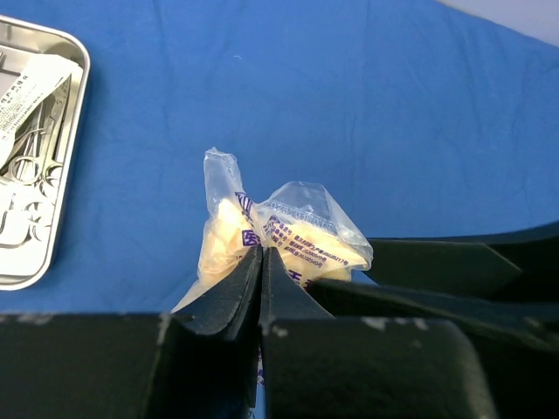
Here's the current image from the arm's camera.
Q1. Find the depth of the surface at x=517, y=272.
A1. 14.5 cm.

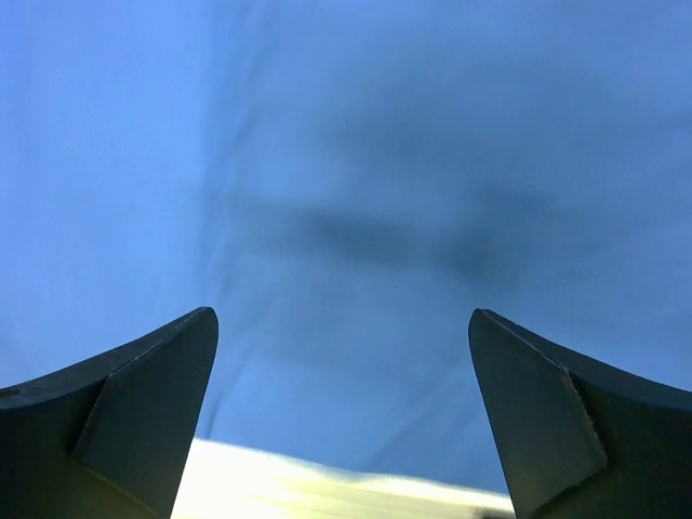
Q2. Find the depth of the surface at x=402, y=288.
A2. 22.3 cm.

